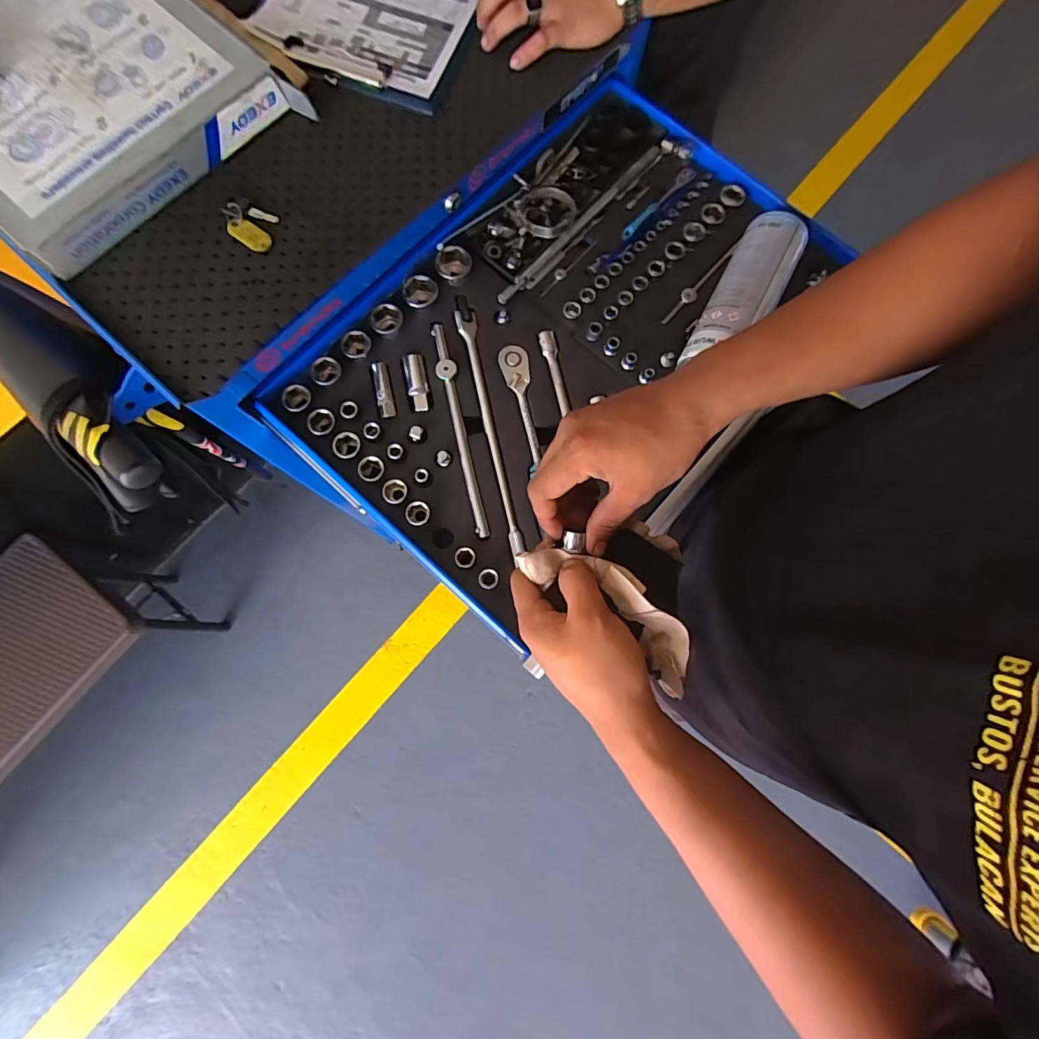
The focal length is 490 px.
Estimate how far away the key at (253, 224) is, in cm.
46.7
